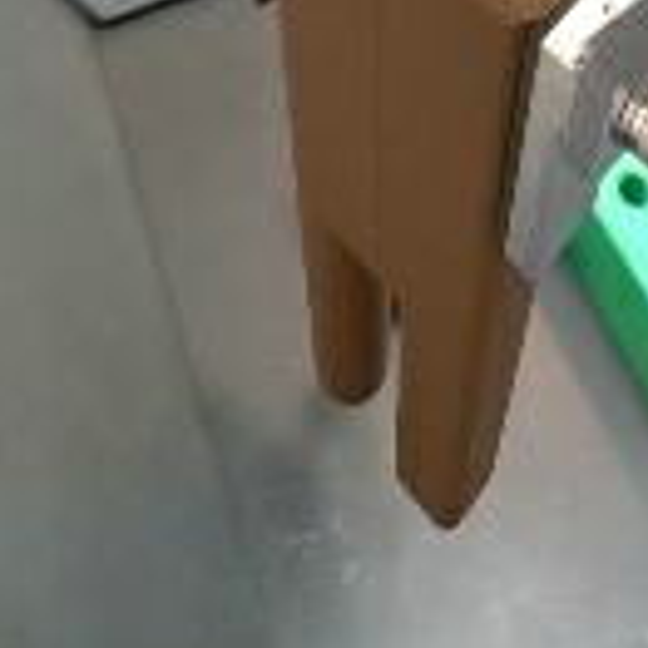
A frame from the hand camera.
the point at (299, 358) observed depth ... 48 cm
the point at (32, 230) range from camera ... 45 cm
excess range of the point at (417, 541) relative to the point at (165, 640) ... 7 cm
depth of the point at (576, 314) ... 49 cm
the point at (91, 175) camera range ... 51 cm
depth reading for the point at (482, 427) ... 19 cm
